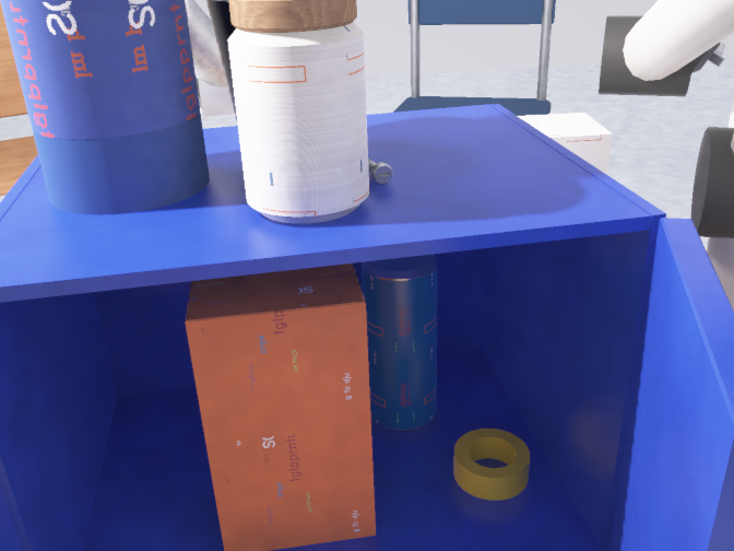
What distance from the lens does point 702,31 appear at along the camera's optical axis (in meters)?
0.57

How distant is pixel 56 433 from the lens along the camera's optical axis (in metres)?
0.42

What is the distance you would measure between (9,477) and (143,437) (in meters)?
0.21

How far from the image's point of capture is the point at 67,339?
468mm

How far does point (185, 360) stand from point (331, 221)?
0.29 meters

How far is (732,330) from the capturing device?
24.8cm

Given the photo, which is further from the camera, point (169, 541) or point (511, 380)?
point (511, 380)

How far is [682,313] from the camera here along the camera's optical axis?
0.920 feet

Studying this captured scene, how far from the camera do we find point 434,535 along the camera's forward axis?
1.484 ft

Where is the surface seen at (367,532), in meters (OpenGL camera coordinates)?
(0.000, -0.160, -0.451)

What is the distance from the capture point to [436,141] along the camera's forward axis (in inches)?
18.36

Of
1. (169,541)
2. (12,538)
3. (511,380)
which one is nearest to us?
(12,538)

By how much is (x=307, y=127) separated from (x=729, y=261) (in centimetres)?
36.9

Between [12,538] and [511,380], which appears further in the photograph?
[511,380]

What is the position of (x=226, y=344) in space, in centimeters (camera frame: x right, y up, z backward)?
(-7.3, -3.6, -37.7)

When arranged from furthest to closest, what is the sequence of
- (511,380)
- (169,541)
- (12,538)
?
1. (511,380)
2. (169,541)
3. (12,538)

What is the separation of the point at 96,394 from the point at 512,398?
12.45 inches

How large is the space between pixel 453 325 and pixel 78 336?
304mm

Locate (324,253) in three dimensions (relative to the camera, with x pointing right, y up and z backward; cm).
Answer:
(-1.9, 1.0, -32.0)

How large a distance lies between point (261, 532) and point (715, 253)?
0.39 meters

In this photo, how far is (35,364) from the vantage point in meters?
0.40

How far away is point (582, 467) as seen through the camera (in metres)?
0.45
